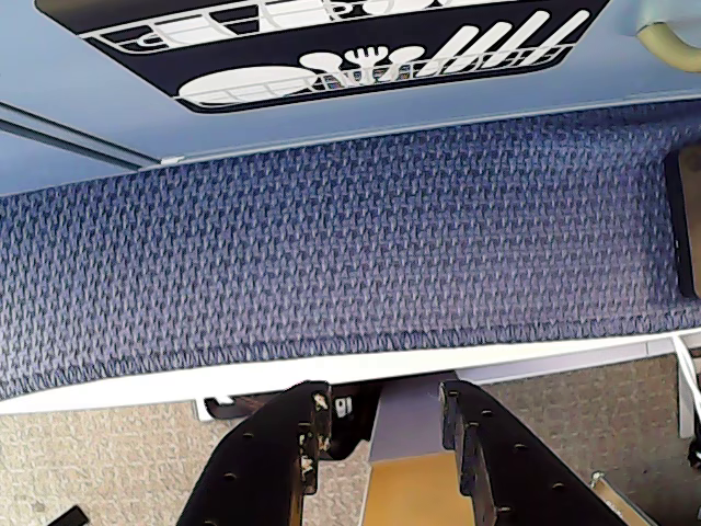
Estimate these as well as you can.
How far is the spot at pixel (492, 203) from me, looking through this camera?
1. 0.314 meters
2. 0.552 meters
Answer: 1
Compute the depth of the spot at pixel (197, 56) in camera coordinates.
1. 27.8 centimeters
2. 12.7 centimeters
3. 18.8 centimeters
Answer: 3
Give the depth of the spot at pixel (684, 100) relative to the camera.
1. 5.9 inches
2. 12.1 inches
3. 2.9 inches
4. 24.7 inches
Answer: 2
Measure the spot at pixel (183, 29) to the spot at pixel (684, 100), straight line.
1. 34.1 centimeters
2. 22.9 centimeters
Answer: 2
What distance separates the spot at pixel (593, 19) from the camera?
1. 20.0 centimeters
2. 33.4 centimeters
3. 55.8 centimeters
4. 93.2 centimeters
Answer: 1
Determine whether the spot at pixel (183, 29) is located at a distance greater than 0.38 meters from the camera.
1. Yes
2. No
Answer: 2
